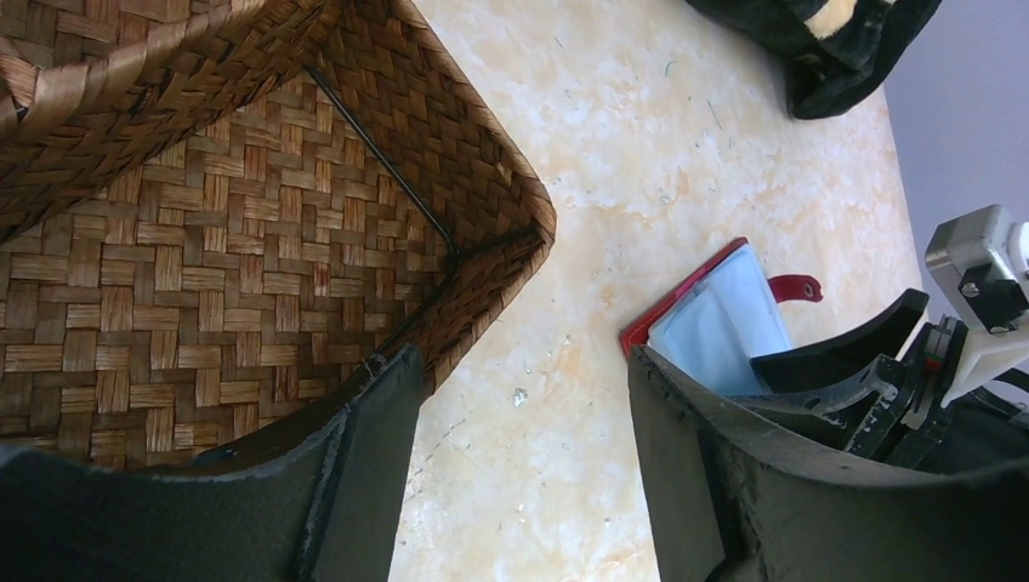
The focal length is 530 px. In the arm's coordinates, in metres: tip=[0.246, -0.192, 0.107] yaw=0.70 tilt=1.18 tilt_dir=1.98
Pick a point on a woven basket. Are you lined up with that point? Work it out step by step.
Woven basket: at (226, 255)
Spot straight below the gripper: (397, 374)
Gap right in the image ≈ -0.071 m
Gap up in the image ≈ 0.041 m
Image right, in the arm's axes = (cos(yaw), sin(yaw)) = (cos(0.70), sin(0.70)) = (0.765, 0.644)
Image up, in the arm's axes = (-sin(yaw), cos(yaw)) = (-0.644, 0.765)
Move = gap right · image right + gap up · image up = -0.071 · (0.765, 0.644) + 0.041 · (-0.644, 0.765) = (-0.081, -0.014) m
Target = tip + move = (0.246, -0.192) + (-0.081, -0.014) = (0.165, -0.206) m
Length of the move = √((-0.081)² + (-0.014)²) = 0.082 m
Lined up (within 0.02 m)? 0.082 ≥ 0.02, so no
